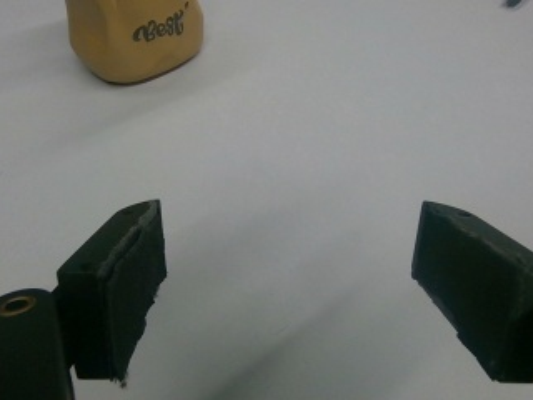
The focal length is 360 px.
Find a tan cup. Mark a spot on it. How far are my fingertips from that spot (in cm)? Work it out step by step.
Where the fingertips would meet: pixel (289, 224), depth ≈ 11.4 cm
Tan cup: pixel (134, 37), depth ≈ 20.7 cm
Forward = object depth - fingertip depth = 20.7 - 11.4 = 9.3 cm
Right of the fingertips ≈ -8.1 cm
Down from the fingertips ≈ -10.1 cm
Straight-line distance = √(forward² + right² + down²) = √(9.3² + (-8.1)² + (-10.1)²) = 15.9 cm
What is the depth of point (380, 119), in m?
0.22
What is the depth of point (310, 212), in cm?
18.2
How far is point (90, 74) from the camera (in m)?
0.24
